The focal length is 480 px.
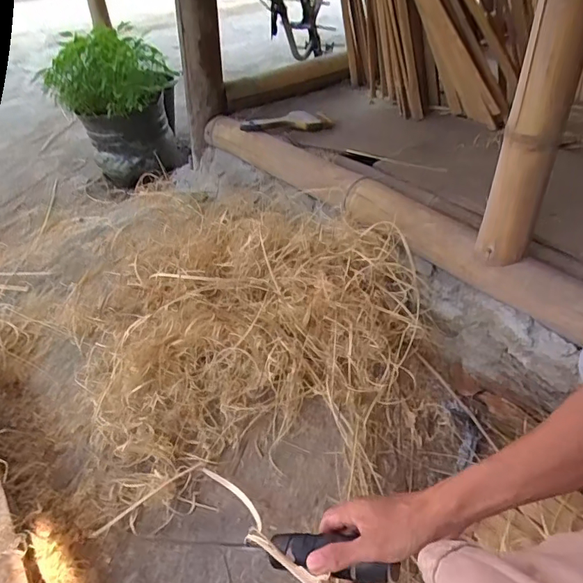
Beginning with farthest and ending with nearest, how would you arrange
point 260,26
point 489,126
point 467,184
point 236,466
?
1. point 260,26
2. point 489,126
3. point 467,184
4. point 236,466

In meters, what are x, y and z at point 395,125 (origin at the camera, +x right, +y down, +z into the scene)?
(0.250, -0.399, 1.148)

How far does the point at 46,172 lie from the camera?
4.809ft

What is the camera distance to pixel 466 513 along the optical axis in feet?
1.36

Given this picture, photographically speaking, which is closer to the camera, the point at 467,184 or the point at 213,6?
the point at 467,184

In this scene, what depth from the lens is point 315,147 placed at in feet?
3.44

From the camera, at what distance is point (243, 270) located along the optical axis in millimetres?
839

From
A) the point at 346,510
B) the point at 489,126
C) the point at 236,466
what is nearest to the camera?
the point at 346,510

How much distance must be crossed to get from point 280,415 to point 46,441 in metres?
0.33

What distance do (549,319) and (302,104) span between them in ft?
2.91

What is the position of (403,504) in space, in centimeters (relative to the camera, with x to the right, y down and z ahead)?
(10.3, 19.4, 43.6)

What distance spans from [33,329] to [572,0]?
92.5cm

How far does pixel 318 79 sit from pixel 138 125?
502 mm

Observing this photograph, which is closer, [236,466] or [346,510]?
[346,510]

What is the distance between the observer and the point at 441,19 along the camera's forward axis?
36.45 inches

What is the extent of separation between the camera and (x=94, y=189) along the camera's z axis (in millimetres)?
1337

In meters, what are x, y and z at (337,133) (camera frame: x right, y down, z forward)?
(0.104, -0.358, 1.084)

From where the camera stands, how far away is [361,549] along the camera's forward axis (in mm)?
433

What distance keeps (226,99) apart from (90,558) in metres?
1.00

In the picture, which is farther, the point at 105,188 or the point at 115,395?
the point at 105,188

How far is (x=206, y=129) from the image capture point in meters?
1.14

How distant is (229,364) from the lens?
2.459ft

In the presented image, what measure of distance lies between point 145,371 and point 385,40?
0.92 metres
